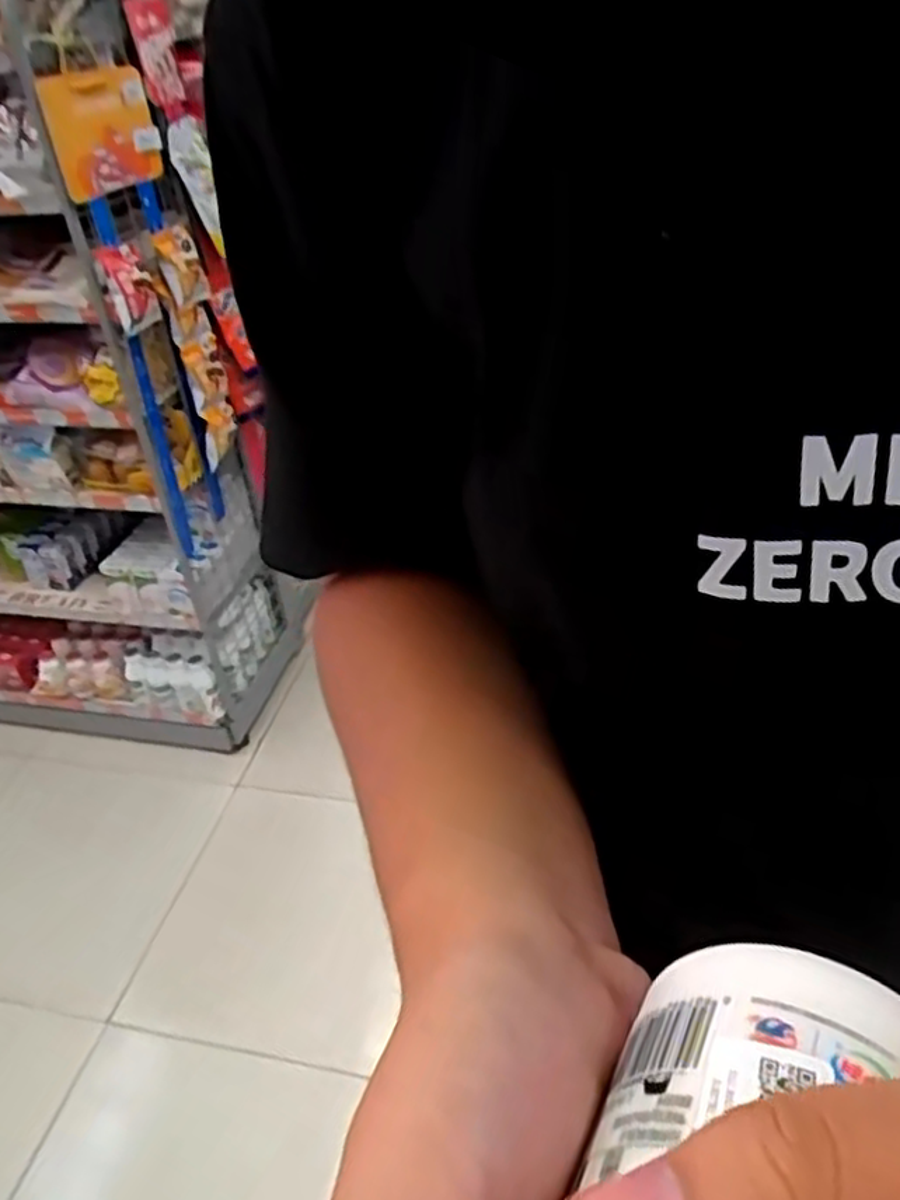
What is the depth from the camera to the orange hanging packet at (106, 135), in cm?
121.9
